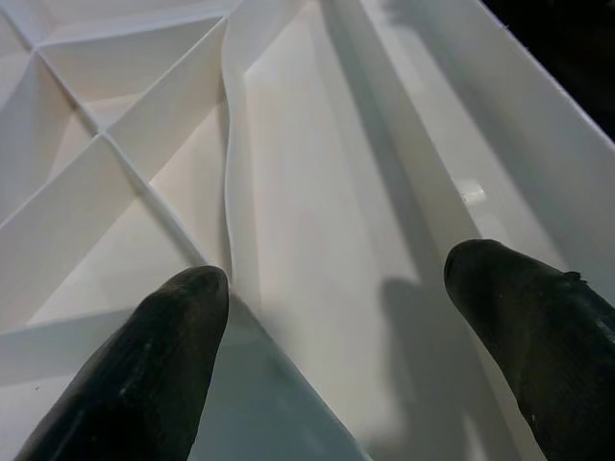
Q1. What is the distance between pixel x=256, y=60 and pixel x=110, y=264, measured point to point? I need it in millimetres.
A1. 129 mm

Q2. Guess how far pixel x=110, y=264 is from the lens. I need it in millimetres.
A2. Around 142 mm.

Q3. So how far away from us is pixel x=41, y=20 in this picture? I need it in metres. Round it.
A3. Roughly 0.18 m.

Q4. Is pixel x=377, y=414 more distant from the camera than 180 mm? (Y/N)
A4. N

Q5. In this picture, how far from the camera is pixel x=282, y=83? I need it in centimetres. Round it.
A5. Somewhere near 19 cm.

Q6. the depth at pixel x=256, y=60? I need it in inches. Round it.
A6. 8 in.

